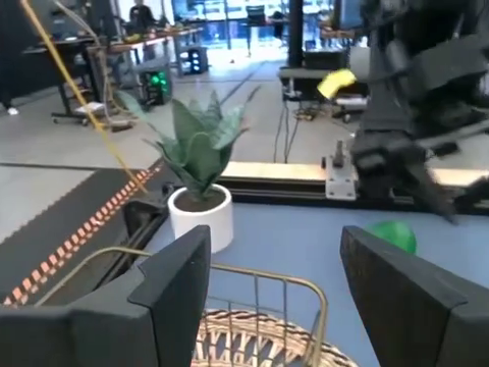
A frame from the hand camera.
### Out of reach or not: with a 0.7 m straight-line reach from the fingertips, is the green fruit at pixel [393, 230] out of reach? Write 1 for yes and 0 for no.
0

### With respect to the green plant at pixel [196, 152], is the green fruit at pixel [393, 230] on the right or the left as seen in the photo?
right

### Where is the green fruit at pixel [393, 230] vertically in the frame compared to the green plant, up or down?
down

